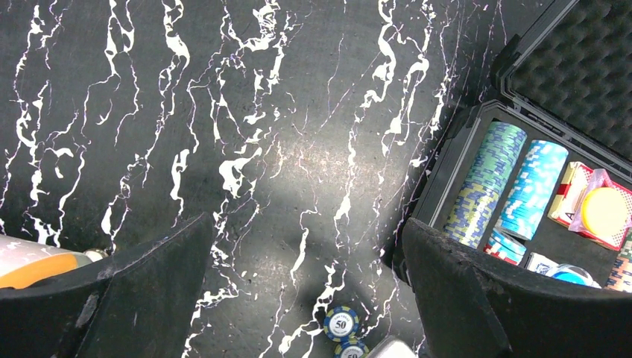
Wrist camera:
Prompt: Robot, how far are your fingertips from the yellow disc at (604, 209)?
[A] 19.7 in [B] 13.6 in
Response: [B] 13.6 in

